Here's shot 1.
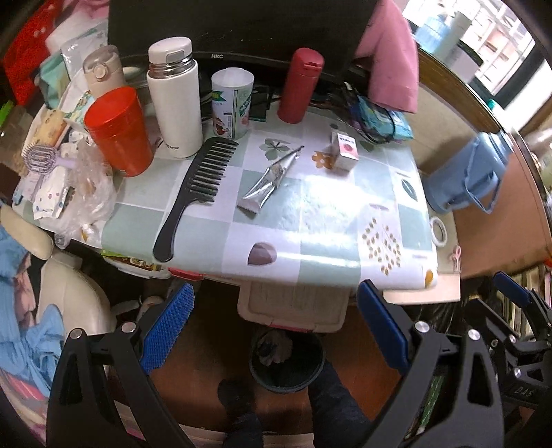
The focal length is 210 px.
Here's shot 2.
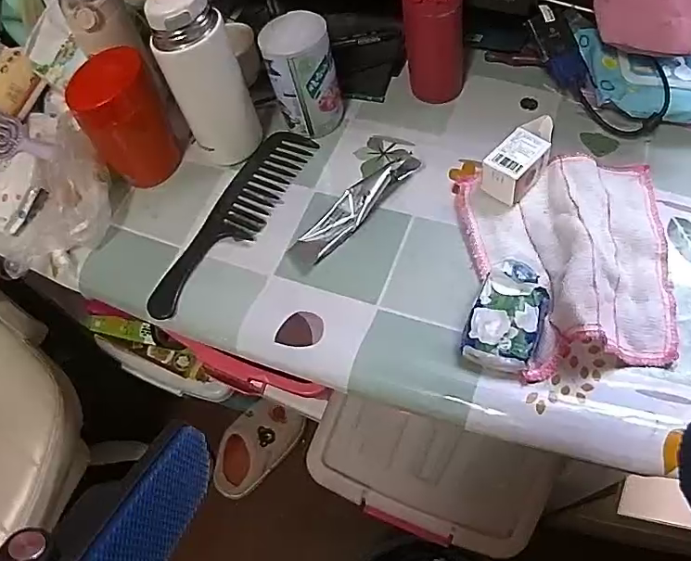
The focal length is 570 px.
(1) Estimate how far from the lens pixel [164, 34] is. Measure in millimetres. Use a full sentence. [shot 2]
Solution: The camera is separated from pixel [164, 34] by 438 mm.
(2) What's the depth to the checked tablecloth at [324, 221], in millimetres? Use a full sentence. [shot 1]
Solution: Measured from the camera, the checked tablecloth at [324, 221] is 333 mm away.
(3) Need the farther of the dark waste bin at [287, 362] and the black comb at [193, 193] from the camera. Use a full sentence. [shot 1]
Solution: Between the black comb at [193, 193] and the dark waste bin at [287, 362], the one that lies farther from the camera is the dark waste bin.
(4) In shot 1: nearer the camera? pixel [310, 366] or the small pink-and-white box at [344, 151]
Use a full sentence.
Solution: Weighing pixel [310, 366] against the small pink-and-white box at [344, 151] for camera distance, the nearer is the small pink-and-white box at [344, 151].
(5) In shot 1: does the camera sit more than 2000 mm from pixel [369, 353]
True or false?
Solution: False
